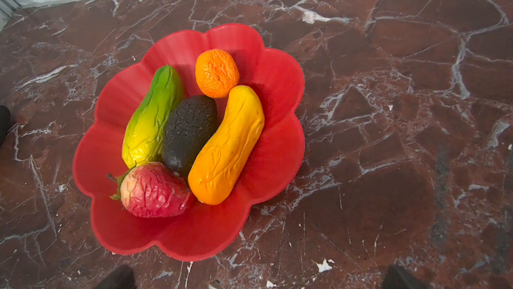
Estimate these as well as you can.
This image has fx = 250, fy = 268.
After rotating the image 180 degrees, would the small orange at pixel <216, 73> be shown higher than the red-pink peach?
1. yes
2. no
2
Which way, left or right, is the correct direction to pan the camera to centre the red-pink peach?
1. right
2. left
2
